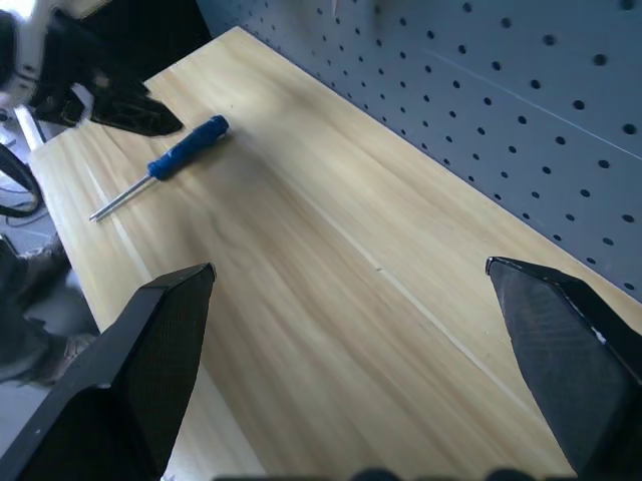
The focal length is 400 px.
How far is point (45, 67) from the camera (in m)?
0.244
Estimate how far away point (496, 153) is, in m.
0.266
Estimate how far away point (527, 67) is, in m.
0.207
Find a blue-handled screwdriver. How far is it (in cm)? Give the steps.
Pixel: (204, 137)
Edge pixels: (93, 220), (224, 121)
Size in pixels = √((224 - 93)² + (220 - 121)²) = 164 px
Real size ≈ 15.3 cm
Depth = focal length × real size / size in pixels = 400 × 15.3 / 164 = 37.3 cm
